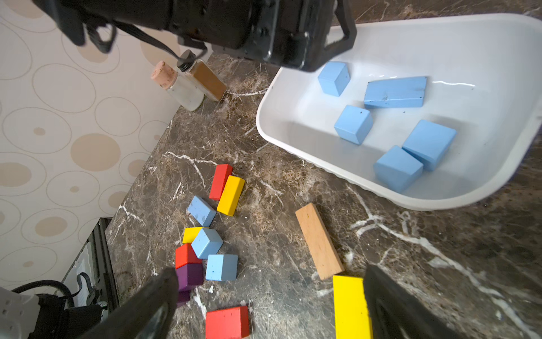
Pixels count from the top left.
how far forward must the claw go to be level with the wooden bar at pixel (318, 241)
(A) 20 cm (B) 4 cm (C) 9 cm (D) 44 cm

C

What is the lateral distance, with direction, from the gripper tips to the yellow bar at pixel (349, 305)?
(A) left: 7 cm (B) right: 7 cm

B

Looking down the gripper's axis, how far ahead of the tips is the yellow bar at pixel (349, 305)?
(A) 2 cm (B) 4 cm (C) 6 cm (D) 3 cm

B

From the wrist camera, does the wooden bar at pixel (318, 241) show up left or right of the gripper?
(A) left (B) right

B

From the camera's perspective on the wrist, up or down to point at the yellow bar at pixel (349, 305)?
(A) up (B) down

B

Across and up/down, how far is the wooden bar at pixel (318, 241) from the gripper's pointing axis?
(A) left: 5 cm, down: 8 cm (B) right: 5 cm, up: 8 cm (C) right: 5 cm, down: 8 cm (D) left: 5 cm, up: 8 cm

C

